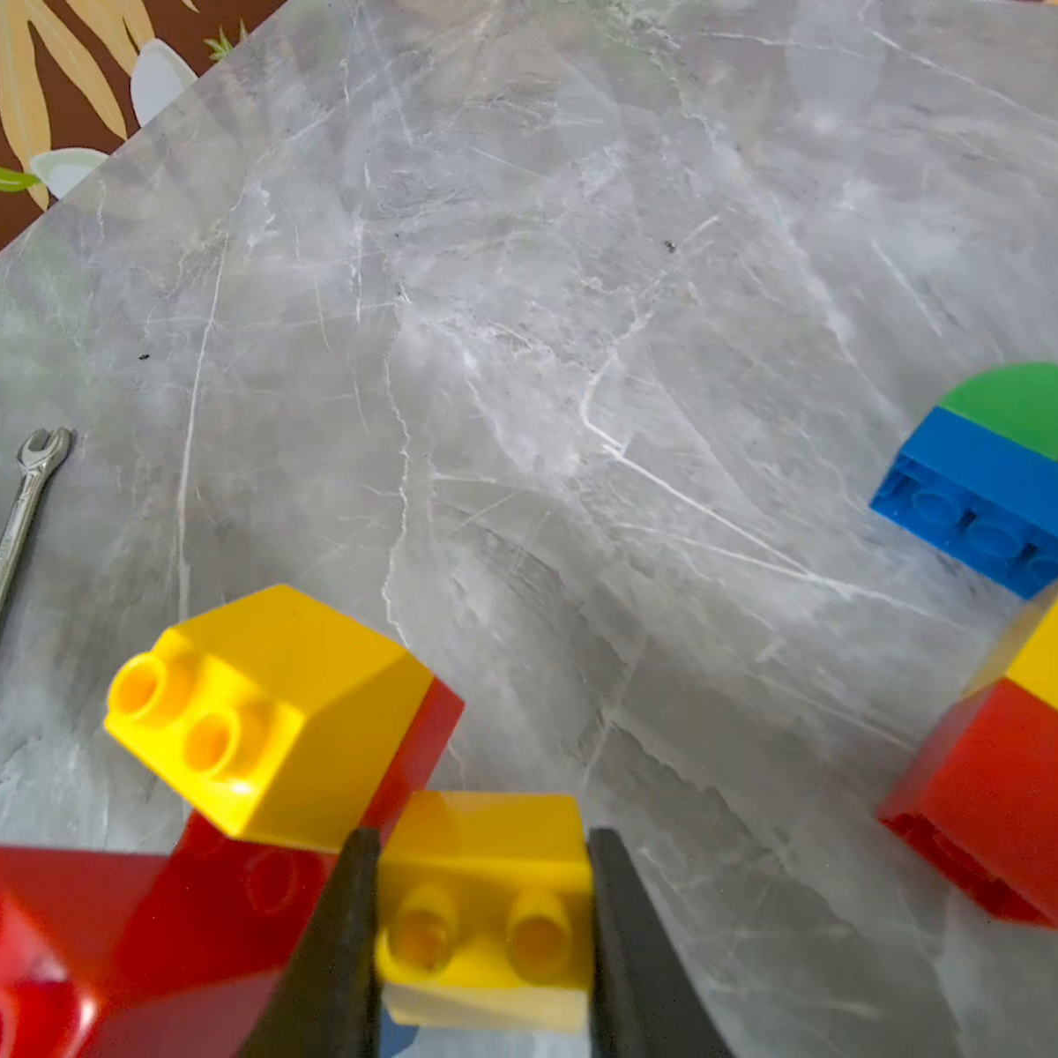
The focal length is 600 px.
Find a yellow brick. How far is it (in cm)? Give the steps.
Position in the image: (270, 699)
Opposite edges: (150, 651), (382, 777)
Span in pixels = √((382 - 150)² + (777 - 651)²) = 264 px
Actual span ≈ 3.9 cm
Distance from the camera = focal length · actual span / span in pixels = 600 · 3.9 / 264 = 8.9 cm
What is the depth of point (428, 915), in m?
0.080
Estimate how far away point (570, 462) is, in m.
0.237
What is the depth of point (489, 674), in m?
0.208
